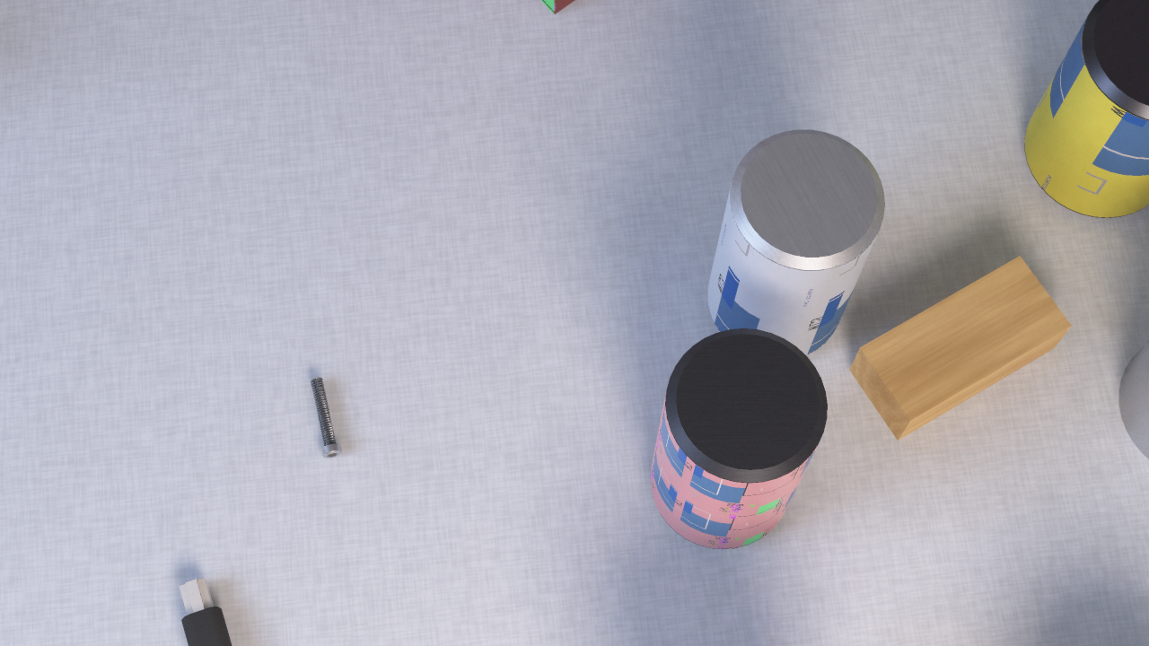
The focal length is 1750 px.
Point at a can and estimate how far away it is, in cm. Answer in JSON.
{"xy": [794, 237], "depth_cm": 73.2}
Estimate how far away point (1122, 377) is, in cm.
84.0
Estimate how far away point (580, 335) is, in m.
0.846
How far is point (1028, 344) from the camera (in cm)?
81.3
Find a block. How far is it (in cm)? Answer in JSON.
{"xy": [959, 347], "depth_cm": 81.2}
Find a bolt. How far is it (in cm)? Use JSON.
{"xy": [325, 420], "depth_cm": 82.1}
